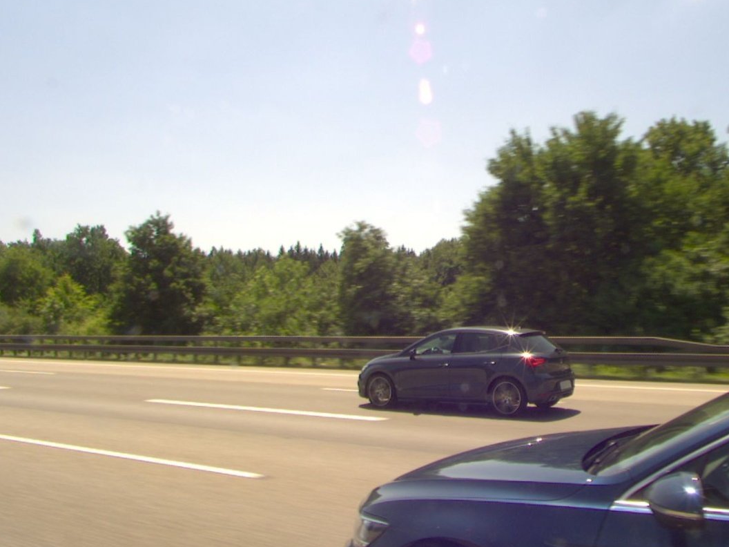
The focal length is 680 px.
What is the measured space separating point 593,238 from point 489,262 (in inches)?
268

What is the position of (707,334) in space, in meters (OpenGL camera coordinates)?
(11.26, -1.89, -21.03)

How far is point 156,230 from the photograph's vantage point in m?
40.9

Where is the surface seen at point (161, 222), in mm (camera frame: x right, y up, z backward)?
(-11555, 2794, -41039)

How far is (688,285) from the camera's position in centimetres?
2142

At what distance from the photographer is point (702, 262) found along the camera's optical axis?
2270 centimetres

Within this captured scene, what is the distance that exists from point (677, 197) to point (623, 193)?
2.08 meters

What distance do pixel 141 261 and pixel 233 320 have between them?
6551mm

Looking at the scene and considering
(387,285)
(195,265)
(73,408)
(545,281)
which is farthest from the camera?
(195,265)

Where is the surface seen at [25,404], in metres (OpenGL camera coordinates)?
(-6.55, -2.48, -13.96)

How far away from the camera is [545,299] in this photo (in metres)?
26.6

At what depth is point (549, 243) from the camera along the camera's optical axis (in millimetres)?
25253

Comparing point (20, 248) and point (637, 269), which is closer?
point (637, 269)

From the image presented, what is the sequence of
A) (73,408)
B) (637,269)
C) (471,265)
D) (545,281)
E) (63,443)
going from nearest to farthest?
(63,443)
(73,408)
(637,269)
(545,281)
(471,265)

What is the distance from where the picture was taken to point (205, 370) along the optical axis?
2393 centimetres

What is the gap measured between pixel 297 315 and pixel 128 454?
81.1 feet

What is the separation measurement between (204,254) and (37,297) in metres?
22.6

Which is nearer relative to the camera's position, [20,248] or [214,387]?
[214,387]

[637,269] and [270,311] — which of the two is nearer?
[637,269]

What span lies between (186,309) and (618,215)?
23.4 m

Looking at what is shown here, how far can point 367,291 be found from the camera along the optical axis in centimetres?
3055

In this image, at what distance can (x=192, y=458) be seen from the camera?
25.8ft

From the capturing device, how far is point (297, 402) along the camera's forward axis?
44.2ft
